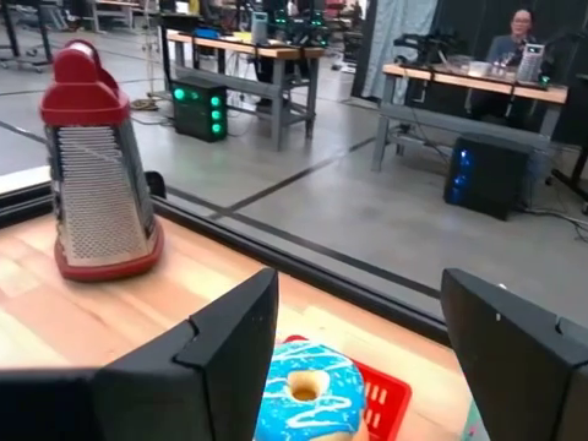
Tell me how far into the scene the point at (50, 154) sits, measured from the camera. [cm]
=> Approx. 44.1 centimeters.
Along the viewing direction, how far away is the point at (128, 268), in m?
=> Approx. 0.491 meters.
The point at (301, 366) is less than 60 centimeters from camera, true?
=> Yes.
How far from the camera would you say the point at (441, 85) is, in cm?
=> Approx. 289.5 centimeters.
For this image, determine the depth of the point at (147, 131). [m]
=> Approx. 3.732 meters.
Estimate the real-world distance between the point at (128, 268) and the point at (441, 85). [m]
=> Approx. 2.938 meters.
